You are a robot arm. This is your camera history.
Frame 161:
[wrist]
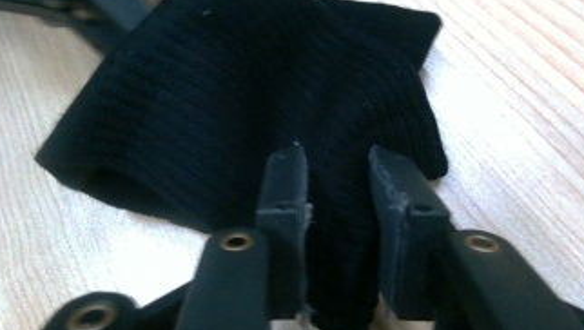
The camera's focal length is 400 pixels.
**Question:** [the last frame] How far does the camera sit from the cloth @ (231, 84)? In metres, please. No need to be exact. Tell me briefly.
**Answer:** Around 0.09 m.

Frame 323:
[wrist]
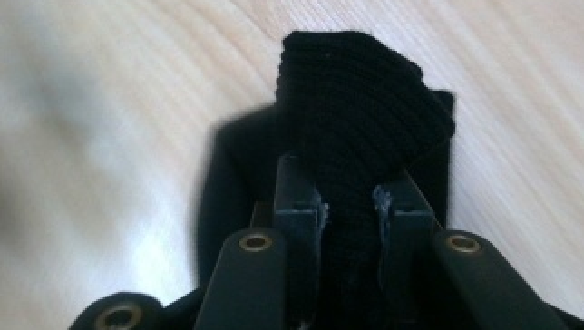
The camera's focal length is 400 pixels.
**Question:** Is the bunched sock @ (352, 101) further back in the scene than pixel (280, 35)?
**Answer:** no

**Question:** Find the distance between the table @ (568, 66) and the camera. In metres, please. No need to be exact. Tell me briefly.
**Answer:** Estimated at 0.15 m.

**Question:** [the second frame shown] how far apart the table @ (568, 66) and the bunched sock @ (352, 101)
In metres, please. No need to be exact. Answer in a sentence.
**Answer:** My estimate is 0.13 m.

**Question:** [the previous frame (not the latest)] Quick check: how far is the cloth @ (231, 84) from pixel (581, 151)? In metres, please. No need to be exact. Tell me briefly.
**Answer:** Roughly 0.10 m in a straight line.

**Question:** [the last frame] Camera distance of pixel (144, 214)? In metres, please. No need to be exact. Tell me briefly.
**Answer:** Looks like 0.14 m.

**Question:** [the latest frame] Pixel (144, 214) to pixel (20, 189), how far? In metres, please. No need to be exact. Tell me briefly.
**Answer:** Around 0.05 m.

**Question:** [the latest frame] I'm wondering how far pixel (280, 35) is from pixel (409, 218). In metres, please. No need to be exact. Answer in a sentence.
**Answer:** They're about 0.11 m apart.

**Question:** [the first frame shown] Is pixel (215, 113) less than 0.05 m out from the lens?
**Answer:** no

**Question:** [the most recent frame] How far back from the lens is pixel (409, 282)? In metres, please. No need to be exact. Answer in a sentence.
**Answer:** Pixel (409, 282) sits about 0.08 m away.

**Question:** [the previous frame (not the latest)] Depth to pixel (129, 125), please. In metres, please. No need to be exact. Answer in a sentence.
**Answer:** It's roughly 0.09 m from the lens.

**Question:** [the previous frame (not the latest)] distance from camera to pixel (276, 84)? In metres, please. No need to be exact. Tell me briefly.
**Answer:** 0.10 m from the camera.

